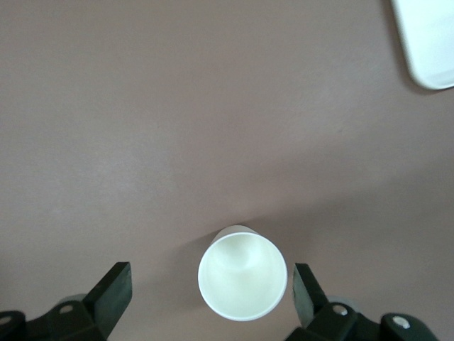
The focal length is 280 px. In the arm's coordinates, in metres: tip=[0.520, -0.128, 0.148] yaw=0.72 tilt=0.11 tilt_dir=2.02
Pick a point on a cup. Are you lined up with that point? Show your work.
Cup: at (242, 268)
Spot straight below the gripper: (216, 232)
Offset right in the image ≈ 0.028 m
Offset up in the image ≈ -0.044 m
Image right, in the arm's axes = (cos(yaw), sin(yaw)) = (cos(0.72), sin(0.72)) = (0.752, 0.659)
Image up, in the arm's axes = (-sin(yaw), cos(yaw)) = (-0.659, 0.752)
Move = offset right · image right + offset up · image up = 0.028 · (0.752, 0.659) + (-0.044) · (-0.659, 0.752) = (0.050, -0.015) m
New position = tip + move = (0.520, -0.128) + (0.050, -0.015) = (0.570, -0.143) m
Distance to move = √(0.050² + (-0.015)²) = 0.052 m
Lined up (within 0.02 m)? 0.052 ≥ 0.02, so no
